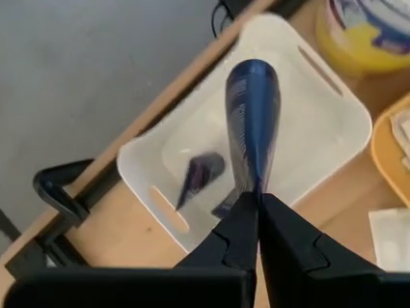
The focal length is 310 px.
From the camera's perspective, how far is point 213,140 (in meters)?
0.35

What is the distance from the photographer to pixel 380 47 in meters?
0.18

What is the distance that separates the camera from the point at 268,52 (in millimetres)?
316

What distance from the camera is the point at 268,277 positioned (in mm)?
86

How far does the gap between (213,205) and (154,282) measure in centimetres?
32.4

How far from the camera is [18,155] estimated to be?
1.43 meters

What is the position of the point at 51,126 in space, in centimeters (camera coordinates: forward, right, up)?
(136.5, -64.7, 11.9)

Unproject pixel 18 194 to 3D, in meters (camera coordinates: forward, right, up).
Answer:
(1.452, -0.832, -0.182)

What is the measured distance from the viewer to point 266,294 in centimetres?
35.4

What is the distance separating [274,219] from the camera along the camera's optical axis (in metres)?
0.08

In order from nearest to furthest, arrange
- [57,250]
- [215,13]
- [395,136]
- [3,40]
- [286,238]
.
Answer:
[286,238] → [395,136] → [57,250] → [215,13] → [3,40]

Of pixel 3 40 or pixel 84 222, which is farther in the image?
pixel 3 40

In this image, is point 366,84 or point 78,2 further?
point 78,2

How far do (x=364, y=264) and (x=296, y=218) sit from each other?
25 mm

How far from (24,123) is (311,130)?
4.591ft

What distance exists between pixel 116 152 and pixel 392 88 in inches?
12.07

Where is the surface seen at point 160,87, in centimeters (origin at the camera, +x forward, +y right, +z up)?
(122.0, -16.9, 25.8)

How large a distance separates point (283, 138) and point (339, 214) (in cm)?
10.0

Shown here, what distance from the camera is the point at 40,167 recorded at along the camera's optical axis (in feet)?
4.61

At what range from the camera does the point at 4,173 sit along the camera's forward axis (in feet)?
4.78

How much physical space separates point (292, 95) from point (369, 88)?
0.08 m

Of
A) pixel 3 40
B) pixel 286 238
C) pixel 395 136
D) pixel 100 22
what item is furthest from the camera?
pixel 3 40

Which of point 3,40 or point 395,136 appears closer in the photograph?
point 395,136
